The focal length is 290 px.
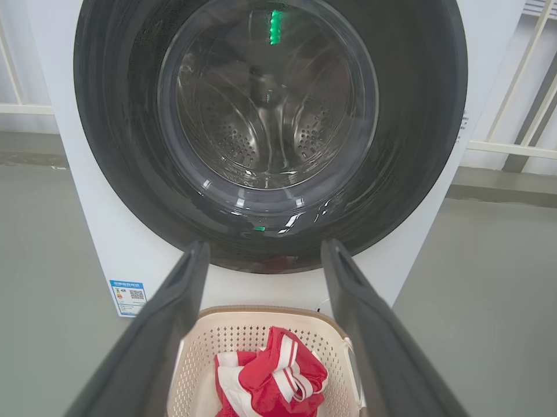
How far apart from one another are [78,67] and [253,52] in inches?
7.96

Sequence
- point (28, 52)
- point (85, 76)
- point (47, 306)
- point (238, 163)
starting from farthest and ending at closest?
point (28, 52) > point (47, 306) > point (238, 163) > point (85, 76)

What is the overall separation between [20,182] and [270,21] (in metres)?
1.283

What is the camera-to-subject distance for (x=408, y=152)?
1.193 feet

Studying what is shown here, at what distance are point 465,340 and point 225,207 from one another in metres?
0.610

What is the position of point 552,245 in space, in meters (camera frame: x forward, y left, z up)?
(0.989, -0.940, -0.126)

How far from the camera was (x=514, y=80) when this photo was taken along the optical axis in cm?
118.5

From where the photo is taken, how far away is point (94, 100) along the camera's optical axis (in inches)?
12.56

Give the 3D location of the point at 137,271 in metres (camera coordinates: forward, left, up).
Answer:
(0.525, 0.266, -0.120)

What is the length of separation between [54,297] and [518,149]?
1.824 metres

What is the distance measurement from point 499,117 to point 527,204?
392 mm

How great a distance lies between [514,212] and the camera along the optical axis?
3.801ft

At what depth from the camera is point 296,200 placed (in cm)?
45.7

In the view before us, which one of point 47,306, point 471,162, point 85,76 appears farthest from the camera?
point 471,162

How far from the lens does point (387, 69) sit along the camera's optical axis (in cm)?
32.4

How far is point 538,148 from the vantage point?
129.0 centimetres

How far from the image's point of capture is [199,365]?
50.6 cm

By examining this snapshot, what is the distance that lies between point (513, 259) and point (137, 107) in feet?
3.632

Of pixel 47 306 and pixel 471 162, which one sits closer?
pixel 47 306

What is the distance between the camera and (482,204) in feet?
3.940

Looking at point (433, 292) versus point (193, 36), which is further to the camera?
point (433, 292)

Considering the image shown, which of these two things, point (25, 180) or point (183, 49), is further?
point (25, 180)

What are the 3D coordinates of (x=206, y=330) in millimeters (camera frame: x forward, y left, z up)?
(507, 129, -221)
